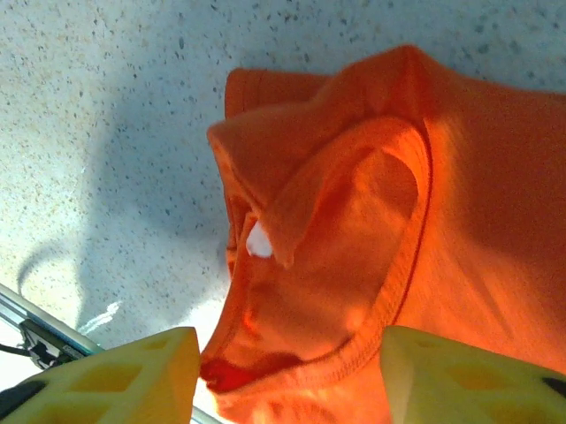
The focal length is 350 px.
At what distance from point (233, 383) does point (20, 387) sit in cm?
14.2

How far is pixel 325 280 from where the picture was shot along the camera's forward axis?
169mm

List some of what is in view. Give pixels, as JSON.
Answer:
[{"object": "tag", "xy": [259, 239]}]

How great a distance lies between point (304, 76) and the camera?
0.149 metres

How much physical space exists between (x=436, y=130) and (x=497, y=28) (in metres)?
0.042

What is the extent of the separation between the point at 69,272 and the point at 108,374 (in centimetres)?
30.6

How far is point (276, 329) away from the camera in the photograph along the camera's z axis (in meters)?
0.184

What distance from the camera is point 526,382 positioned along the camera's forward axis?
6.1 centimetres

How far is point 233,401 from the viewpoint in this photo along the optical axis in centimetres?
19.5

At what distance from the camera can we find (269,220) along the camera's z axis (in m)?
0.106

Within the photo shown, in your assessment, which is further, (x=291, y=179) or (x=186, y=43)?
(x=186, y=43)

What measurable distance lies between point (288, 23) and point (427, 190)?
9.4 cm

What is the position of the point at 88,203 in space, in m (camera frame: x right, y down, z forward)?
(-0.153, -0.009, 0.270)

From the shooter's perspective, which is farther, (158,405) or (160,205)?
(160,205)

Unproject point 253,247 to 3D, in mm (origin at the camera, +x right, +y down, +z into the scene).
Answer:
(-15, 16, 172)

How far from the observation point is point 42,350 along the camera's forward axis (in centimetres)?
40.8

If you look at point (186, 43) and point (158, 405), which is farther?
point (186, 43)

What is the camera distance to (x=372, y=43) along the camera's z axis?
0.139 m
